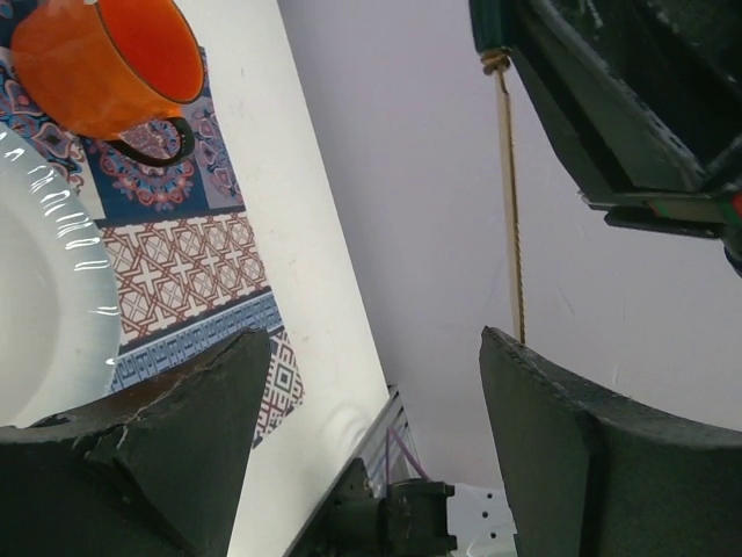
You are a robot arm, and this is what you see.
(1) Which direction, right or left, would you tug the plate @ (60,316) to get it nearer the middle of the image?
Solution: right
(2) Turned upside down by a half turn, would the image show the orange cup @ (109,66) in its left half?
Solution: no
(3) Which way does the orange cup @ (109,66) travel if it's shoved outward, away from the photo's middle, right or left?
Solution: left
